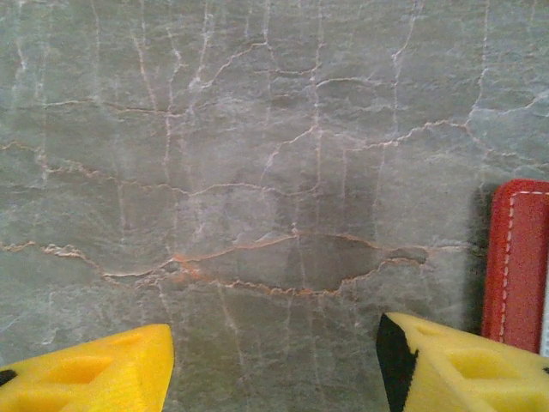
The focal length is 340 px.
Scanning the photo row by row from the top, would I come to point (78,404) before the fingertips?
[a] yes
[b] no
b
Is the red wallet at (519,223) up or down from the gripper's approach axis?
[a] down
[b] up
b
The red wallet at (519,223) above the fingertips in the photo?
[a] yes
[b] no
a
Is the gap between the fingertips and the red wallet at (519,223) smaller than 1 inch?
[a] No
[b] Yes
a
